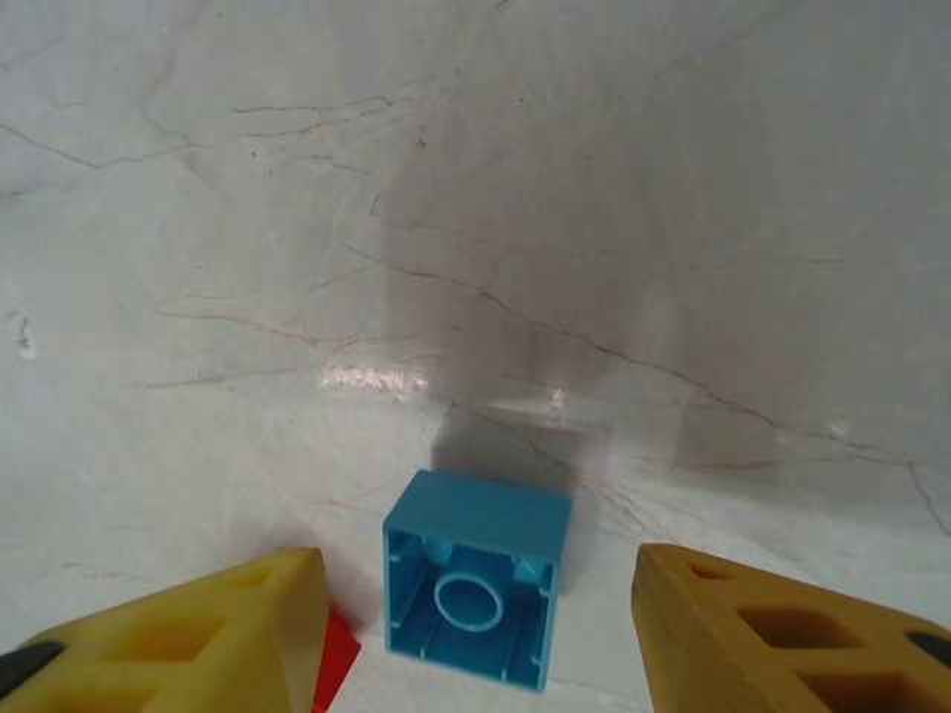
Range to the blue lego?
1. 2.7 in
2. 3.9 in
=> 2. 3.9 in
